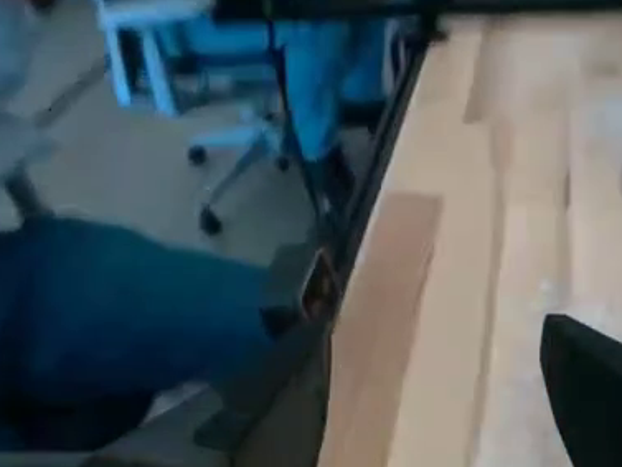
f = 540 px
[request] Give me the range from the camera to the spot at (231, 235). Give it in m.
[reply] 1.56
[request] Determine whether the spot at (261, 193) or the spot at (428, 462) is closer to the camera.
[reply] spot at (428, 462)
[request] Can you tell how far the spot at (162, 131) is from the camera? Give it in m.
[reply] 2.07
[request] How far away from the viewer does the spot at (599, 304) sit? Give it in m.
[reply] 0.29
[request] ok so the spot at (65, 165) and the spot at (589, 386), which one is further away from the camera in this shot
[reply] spot at (65, 165)
[request] Taking depth into account, what's the distance between the spot at (65, 165) and the spot at (162, 131)? Give it in m.
[reply] 0.35
